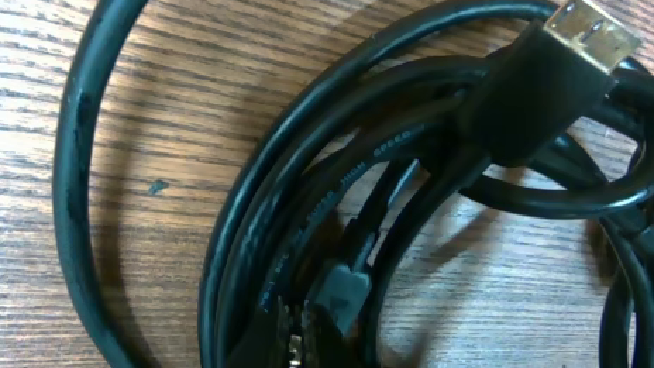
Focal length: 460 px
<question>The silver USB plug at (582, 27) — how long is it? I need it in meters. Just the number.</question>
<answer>0.012</answer>
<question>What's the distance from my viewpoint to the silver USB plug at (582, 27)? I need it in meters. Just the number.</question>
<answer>0.067</answer>
